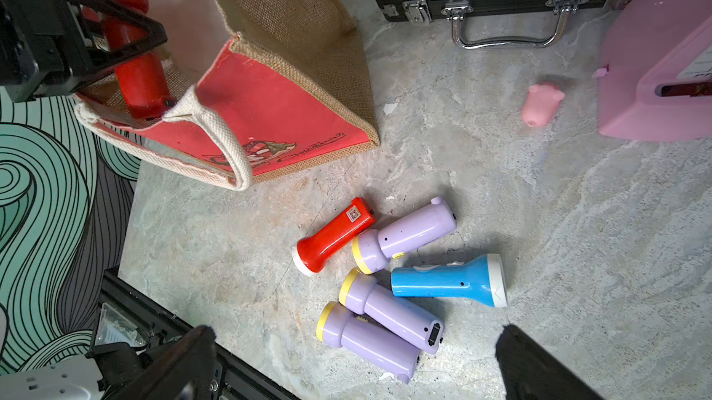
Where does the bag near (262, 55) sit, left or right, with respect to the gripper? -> left
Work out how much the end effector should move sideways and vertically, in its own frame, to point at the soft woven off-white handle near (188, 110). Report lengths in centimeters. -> left 11.6 cm, up 3.9 cm
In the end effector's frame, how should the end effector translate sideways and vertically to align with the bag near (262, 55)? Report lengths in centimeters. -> left 6.3 cm, up 7.2 cm
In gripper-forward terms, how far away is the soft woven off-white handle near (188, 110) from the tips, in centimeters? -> 13.9 cm
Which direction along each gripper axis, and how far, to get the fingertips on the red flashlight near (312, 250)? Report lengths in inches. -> left 1.9 in, down 6.0 in, forward 9.0 in
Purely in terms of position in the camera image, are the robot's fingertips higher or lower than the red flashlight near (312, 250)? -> lower
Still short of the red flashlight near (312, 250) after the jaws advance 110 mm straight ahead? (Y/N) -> Y
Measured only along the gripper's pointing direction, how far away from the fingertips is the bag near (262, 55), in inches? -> 6.0 in
